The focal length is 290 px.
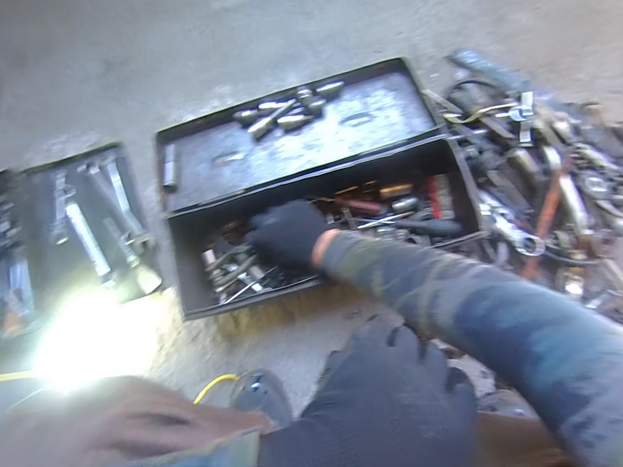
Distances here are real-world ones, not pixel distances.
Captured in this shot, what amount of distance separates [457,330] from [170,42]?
0.78 meters

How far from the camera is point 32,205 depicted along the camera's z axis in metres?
0.58

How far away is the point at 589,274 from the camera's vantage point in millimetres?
504

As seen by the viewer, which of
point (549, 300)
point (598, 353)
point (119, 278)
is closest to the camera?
point (598, 353)

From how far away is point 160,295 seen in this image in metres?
0.56

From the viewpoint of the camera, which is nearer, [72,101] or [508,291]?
[508,291]

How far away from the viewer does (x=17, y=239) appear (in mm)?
565

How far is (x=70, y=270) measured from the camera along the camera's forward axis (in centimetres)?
56.3

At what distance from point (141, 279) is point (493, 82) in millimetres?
776

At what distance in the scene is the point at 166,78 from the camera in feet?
2.06

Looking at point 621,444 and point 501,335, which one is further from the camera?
point 501,335

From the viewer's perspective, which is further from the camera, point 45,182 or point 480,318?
point 45,182

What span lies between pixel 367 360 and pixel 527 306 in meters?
0.12

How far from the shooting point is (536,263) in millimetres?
496

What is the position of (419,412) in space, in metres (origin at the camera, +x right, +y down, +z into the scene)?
(0.057, 0.095, 0.152)

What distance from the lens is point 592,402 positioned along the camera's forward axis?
0.496ft

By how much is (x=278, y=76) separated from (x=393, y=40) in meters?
0.25

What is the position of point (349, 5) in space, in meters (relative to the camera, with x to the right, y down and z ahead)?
(0.081, -0.486, 0.614)

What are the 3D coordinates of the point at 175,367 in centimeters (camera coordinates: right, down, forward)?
(-25.6, 25.3, 54.3)

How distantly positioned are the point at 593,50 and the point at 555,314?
0.72 metres

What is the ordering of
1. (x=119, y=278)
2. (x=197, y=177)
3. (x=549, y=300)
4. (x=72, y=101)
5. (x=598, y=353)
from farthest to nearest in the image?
(x=72, y=101) > (x=119, y=278) > (x=197, y=177) > (x=549, y=300) > (x=598, y=353)

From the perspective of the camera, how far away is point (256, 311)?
549 millimetres

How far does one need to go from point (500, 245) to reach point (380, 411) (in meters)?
0.45
